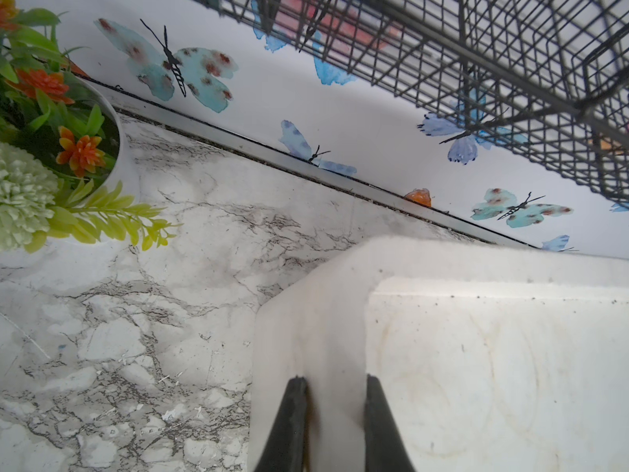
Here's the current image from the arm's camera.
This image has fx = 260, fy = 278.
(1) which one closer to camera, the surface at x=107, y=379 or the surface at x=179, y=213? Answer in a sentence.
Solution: Between the surface at x=107, y=379 and the surface at x=179, y=213, the one more in the foreground is the surface at x=107, y=379.
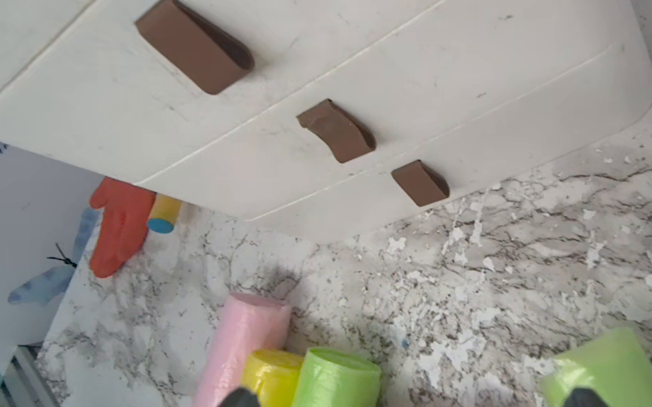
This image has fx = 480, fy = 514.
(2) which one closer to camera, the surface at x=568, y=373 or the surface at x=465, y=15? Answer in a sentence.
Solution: Between the surface at x=568, y=373 and the surface at x=465, y=15, the one more in the foreground is the surface at x=465, y=15.
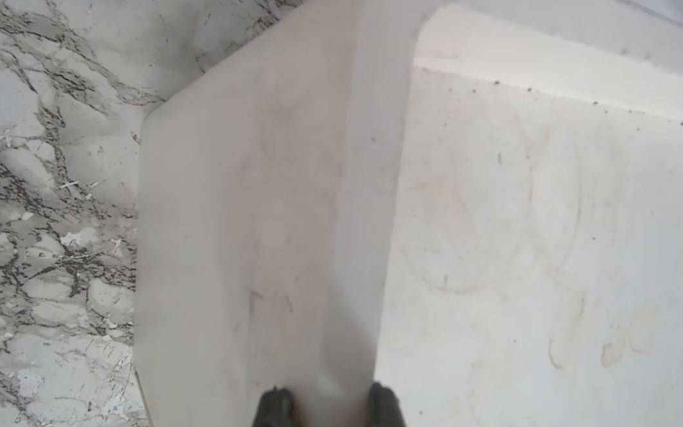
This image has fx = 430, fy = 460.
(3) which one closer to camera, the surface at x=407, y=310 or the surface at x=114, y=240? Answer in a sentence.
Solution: Between the surface at x=407, y=310 and the surface at x=114, y=240, the one more in the foreground is the surface at x=407, y=310.
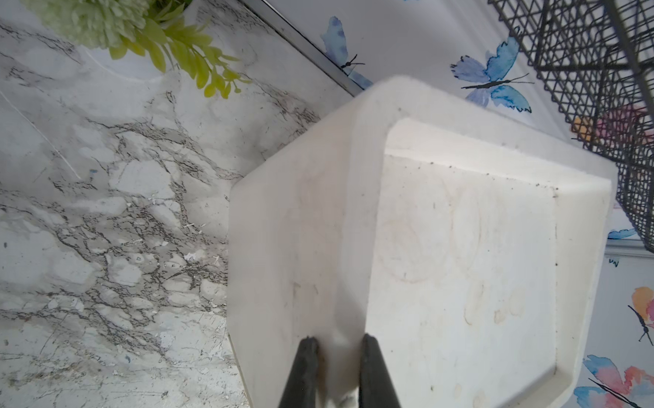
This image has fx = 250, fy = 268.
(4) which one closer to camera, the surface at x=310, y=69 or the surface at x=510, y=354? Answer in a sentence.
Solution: Between the surface at x=310, y=69 and the surface at x=510, y=354, the one more in the foreground is the surface at x=510, y=354.
